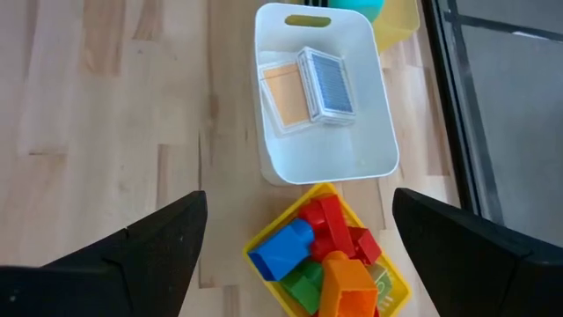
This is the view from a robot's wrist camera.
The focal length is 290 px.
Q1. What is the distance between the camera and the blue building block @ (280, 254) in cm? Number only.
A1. 23.9

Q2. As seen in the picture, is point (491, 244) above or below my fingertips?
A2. Below.

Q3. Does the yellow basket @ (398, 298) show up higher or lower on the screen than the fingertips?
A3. Lower.

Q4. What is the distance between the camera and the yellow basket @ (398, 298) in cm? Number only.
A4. 29.6

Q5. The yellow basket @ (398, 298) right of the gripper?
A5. Yep.

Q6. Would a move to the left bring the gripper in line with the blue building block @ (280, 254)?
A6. Yep.

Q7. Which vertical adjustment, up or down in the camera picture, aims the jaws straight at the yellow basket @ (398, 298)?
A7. down

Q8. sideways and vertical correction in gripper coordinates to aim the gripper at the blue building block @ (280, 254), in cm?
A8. 1.0 left, then 10.4 down

